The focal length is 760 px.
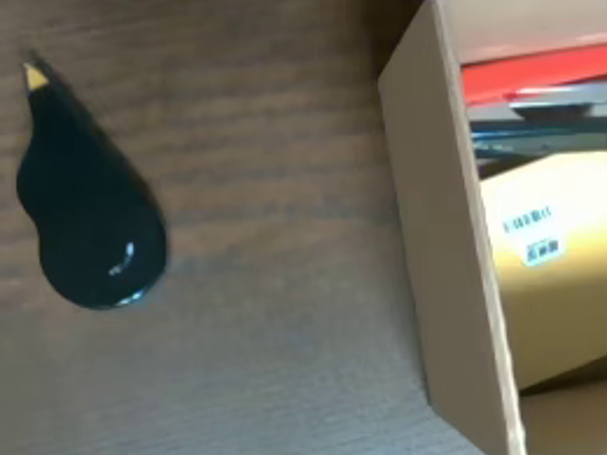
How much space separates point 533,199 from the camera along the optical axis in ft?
0.956

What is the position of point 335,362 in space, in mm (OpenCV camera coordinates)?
(13, 54, 298)

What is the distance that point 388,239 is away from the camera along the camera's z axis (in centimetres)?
30.3

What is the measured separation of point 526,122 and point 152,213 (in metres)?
0.142

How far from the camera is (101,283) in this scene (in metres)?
0.276

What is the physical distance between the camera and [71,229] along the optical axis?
0.277 m

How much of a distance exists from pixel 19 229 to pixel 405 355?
0.158m

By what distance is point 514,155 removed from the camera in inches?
11.48

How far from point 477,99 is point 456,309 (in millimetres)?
88

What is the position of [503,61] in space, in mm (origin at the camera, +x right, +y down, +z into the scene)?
(76, -63, 289)

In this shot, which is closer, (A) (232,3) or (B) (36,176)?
(B) (36,176)

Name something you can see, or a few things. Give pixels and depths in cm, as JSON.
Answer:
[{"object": "container", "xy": [449, 281], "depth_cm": 23.9}]

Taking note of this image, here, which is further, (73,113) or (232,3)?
(232,3)

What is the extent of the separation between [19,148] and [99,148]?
3.7 cm

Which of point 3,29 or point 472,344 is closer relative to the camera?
point 472,344

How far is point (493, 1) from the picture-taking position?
22.7 centimetres

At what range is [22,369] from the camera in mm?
290

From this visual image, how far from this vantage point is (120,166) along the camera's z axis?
0.927 feet
